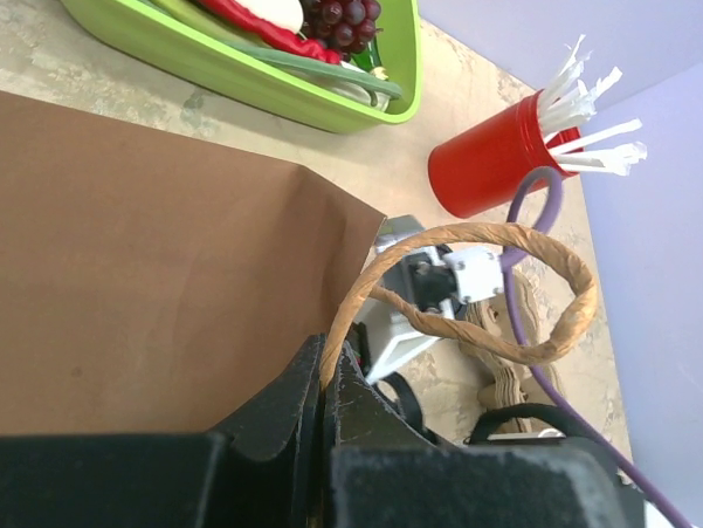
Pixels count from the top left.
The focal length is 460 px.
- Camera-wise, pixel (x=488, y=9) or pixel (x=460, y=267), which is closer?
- Pixel (x=460, y=267).
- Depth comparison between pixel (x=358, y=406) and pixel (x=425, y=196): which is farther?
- Pixel (x=425, y=196).
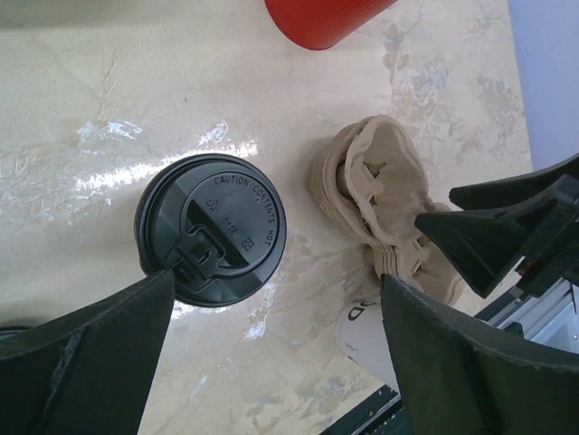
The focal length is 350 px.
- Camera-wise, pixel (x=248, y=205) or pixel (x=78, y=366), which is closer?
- Pixel (x=78, y=366).
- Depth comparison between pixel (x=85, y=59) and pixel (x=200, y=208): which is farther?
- Pixel (x=85, y=59).
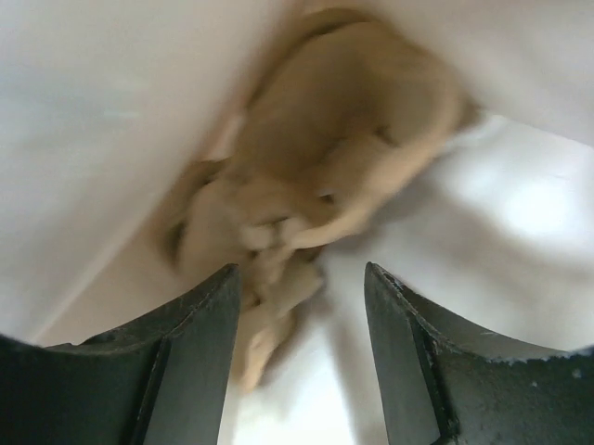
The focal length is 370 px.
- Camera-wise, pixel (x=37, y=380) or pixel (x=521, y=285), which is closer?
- Pixel (x=37, y=380).
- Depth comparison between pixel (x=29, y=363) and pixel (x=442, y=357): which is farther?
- Pixel (x=442, y=357).
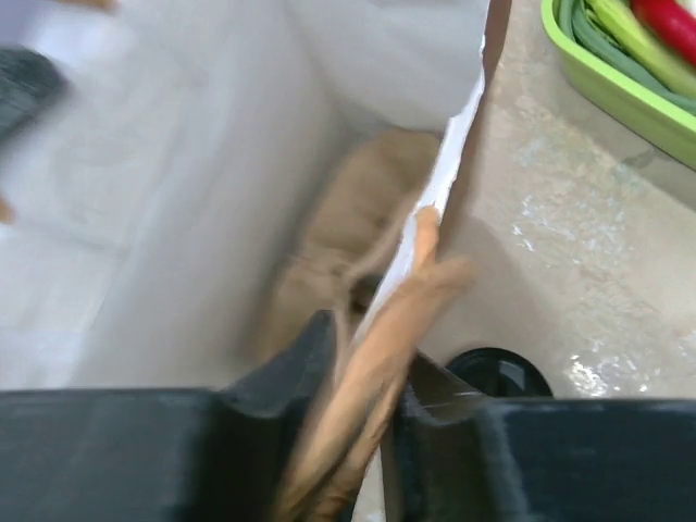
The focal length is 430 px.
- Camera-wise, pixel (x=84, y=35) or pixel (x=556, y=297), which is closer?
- Pixel (x=84, y=35).
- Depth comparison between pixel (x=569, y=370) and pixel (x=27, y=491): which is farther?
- Pixel (x=569, y=370).
